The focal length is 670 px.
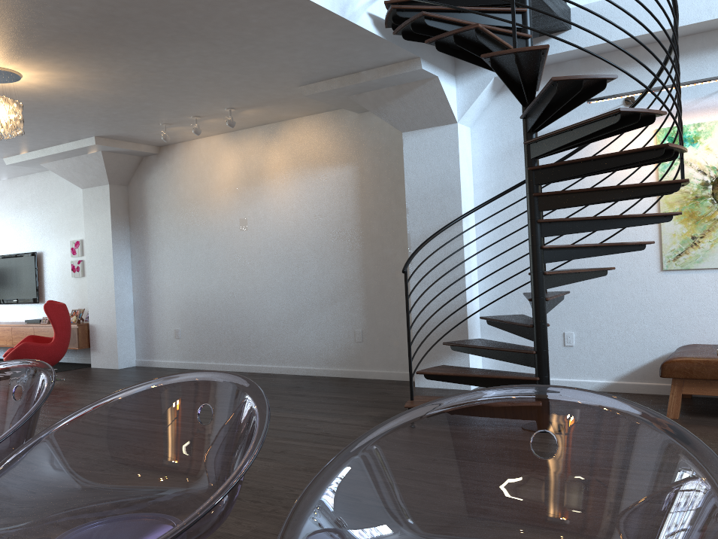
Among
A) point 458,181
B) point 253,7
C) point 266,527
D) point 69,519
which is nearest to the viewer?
point 69,519

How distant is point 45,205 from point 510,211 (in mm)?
7590

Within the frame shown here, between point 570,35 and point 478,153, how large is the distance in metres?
1.35

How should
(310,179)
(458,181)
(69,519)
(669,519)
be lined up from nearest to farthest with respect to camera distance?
(669,519), (69,519), (458,181), (310,179)

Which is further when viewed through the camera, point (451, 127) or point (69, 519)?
point (451, 127)

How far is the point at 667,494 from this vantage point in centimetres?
78

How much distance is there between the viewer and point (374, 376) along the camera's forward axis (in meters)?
7.26

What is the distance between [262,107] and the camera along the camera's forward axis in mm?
7160

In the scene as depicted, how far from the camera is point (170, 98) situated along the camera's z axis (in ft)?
21.7

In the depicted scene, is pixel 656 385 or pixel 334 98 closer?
pixel 656 385

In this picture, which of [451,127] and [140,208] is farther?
[140,208]

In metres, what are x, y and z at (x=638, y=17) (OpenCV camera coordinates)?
(2.28, -2.05, 5.46)

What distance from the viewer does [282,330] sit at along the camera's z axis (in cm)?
795

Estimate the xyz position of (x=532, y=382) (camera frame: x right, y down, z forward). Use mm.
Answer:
(1247, 807, 4791)

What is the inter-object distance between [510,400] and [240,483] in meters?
0.43

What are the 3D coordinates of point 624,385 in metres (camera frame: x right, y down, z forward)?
(2.33, 1.01, 5.87)

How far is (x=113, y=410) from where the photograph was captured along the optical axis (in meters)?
1.29

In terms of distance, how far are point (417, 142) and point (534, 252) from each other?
226 cm

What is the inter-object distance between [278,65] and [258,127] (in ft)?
7.84

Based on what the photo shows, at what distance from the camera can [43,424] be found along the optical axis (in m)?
5.76

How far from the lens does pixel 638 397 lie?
5.63 meters

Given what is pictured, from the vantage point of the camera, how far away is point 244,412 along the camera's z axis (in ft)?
3.80

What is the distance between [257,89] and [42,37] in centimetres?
212
